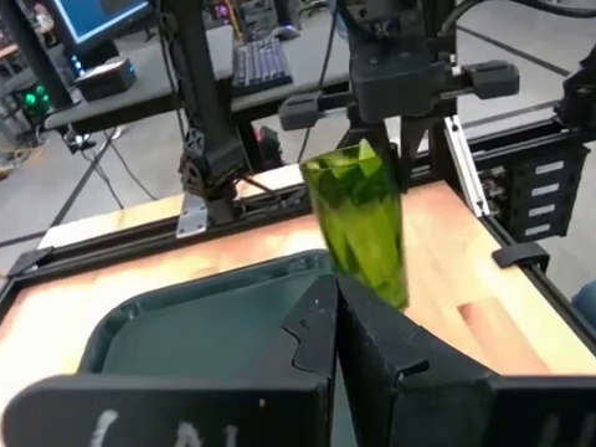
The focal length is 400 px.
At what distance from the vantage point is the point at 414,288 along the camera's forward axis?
1.582ft

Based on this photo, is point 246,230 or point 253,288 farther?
point 246,230

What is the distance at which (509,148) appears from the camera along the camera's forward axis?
638 mm

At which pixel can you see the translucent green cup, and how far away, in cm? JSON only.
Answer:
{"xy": [364, 224], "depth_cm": 33.4}

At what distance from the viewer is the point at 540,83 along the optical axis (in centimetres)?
261.0

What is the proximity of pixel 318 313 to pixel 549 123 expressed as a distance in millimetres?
744

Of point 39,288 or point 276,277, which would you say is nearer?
point 276,277

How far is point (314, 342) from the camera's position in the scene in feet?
0.221

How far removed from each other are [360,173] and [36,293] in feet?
1.967

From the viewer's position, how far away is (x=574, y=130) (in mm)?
629

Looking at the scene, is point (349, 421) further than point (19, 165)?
No

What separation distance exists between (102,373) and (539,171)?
27.57 inches

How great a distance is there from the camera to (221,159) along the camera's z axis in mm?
577

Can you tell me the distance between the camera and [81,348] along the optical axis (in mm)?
530

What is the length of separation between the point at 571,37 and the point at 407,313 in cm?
355.4

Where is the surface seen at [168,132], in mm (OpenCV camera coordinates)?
(-1113, -782, 3463)

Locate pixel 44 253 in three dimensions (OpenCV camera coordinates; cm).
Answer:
(-44.4, 5.3, 70.3)

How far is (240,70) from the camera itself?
1057mm
